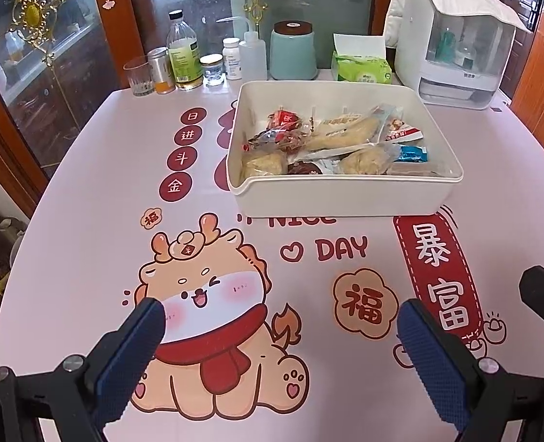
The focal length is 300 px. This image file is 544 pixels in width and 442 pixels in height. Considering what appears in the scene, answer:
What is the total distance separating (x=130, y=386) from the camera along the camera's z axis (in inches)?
3.00

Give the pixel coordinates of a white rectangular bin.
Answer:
(343, 196)

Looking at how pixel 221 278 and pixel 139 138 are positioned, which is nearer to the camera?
pixel 221 278

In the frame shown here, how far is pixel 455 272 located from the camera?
34.4 cm

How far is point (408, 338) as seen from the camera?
9.9cm

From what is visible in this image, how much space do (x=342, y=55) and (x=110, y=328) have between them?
0.685 meters

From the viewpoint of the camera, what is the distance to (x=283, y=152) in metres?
0.449

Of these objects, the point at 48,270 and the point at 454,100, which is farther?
the point at 454,100

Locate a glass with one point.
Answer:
[140, 77]

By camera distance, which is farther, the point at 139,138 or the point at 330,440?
the point at 139,138

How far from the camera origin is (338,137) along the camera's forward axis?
42.2 centimetres

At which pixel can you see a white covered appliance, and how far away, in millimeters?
(455, 46), 468 millimeters

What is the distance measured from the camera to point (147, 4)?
1.777 ft

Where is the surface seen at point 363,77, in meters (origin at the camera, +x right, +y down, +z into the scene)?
(0.202, -0.320, 0.589)

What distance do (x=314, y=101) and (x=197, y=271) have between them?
0.356 metres

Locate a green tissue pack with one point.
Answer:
(361, 65)

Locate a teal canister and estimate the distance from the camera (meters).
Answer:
[293,51], 0.573 meters

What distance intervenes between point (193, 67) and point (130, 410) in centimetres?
66.8

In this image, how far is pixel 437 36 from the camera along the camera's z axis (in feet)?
1.475

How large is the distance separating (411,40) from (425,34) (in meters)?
0.064

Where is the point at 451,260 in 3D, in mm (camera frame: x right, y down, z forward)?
(247, 55, 356)

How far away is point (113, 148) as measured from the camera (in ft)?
1.749
